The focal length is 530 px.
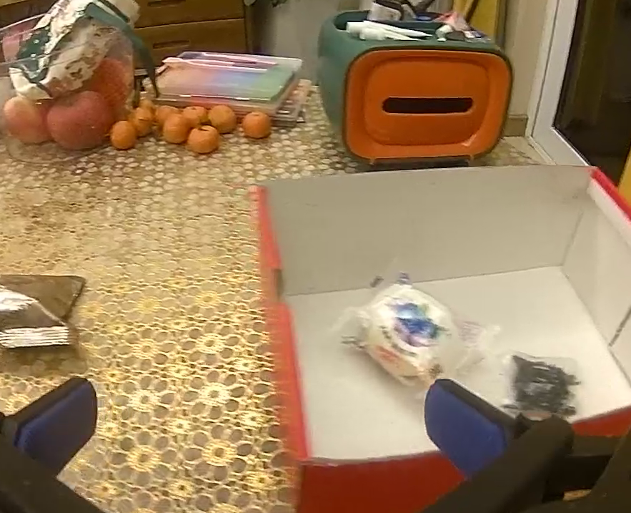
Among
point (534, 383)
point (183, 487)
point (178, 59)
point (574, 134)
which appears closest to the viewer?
point (183, 487)

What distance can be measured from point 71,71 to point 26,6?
1.356 meters

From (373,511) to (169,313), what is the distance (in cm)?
23.9

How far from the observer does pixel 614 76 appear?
1566 millimetres

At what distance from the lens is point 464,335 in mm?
356

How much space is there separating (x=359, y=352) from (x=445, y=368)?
0.228 feet

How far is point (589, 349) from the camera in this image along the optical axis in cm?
39.3

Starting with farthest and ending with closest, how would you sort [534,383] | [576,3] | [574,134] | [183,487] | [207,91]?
[574,134], [576,3], [207,91], [534,383], [183,487]

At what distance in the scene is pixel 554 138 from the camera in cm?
155.0

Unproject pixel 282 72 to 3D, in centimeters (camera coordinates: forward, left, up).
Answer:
(67.5, 4.0, 24.3)

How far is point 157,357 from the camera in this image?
0.381 meters

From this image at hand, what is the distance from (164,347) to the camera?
1.273 feet

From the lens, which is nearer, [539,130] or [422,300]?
[422,300]

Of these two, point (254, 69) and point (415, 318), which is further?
point (254, 69)

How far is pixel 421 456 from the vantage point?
20.7 centimetres

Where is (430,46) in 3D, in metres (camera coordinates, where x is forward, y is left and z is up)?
(0.486, -0.116, 0.204)

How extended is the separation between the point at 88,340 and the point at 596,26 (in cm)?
168.9

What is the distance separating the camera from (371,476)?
216mm

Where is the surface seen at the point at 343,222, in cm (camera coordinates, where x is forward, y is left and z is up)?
(39.1, -2.1, 2.5)

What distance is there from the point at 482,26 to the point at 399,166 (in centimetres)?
117.3

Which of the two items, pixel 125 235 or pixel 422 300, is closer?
pixel 422 300

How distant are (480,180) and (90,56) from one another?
0.469m

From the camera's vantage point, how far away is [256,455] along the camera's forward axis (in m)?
0.324
